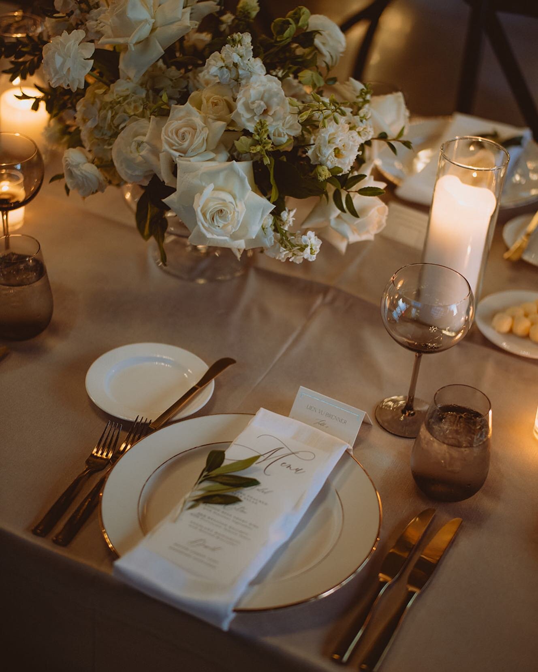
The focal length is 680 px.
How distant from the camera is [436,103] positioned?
2.41 metres

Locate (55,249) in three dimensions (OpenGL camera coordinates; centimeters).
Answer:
(-42, 17, -133)

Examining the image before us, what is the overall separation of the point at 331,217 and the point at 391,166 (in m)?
0.49

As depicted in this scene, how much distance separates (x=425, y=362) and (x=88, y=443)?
1.84 feet

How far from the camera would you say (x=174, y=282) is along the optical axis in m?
1.27

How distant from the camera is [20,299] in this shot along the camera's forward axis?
1.04m

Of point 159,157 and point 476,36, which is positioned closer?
point 159,157

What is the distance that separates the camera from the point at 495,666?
709mm

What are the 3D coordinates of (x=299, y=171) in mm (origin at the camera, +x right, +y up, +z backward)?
(46, 246, -1018)

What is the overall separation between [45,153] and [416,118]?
865mm

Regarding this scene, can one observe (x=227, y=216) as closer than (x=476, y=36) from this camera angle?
Yes

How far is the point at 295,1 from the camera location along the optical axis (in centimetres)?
229

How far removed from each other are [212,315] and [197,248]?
0.57ft

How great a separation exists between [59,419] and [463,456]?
0.56 metres

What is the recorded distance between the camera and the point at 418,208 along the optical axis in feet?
4.91

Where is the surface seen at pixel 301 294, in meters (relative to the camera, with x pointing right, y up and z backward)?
(0.06, 0.08, -1.28)

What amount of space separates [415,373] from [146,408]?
15.6 inches

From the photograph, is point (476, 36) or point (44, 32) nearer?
point (44, 32)

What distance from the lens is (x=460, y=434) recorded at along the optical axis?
0.84 metres

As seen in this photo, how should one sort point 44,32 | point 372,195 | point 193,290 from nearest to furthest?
point 372,195 < point 193,290 < point 44,32

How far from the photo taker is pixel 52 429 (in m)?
0.95

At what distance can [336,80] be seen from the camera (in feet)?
3.77

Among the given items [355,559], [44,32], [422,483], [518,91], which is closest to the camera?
[355,559]
